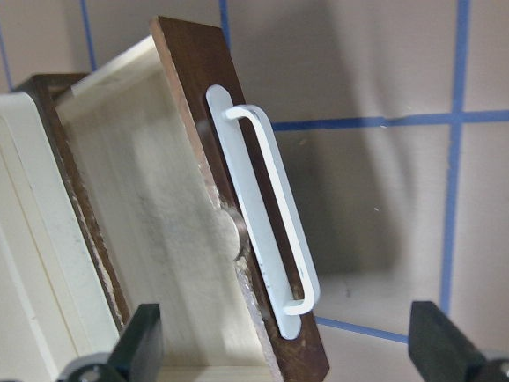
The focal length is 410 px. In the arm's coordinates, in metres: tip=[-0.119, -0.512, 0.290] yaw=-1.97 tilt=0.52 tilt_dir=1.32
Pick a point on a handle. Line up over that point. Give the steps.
Handle: pixel (226, 113)
Going straight down, the gripper lands at: (417, 176)
Gap right in the image: about -0.111 m
Gap up in the image: about 0.066 m
Image right, in the arm's axes = (cos(yaw), sin(yaw)) = (cos(-1.97), sin(-1.97)) = (-0.389, -0.921)
Image up, in the arm's axes = (-sin(yaw), cos(yaw)) = (0.921, -0.389)
Move = gap right * image right + gap up * image up = -0.111 * (-0.389, -0.921) + 0.066 * (0.921, -0.389) = (0.104, 0.077) m
New position = tip + move = (-0.119, -0.512) + (0.104, 0.077) = (-0.015, -0.435) m
Length of the move = sqrt(0.104^2 + 0.077^2) = 0.129 m
Lined up to begin with (within 0.02 m)? 0.129 >= 0.02, so no
